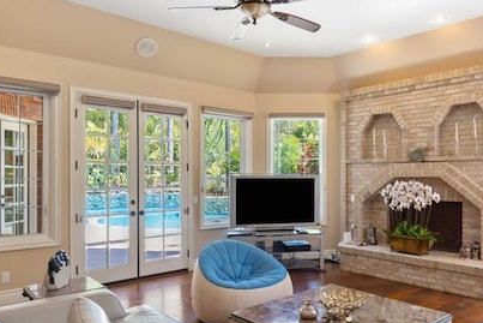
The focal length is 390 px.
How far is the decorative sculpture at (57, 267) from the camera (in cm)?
280.9
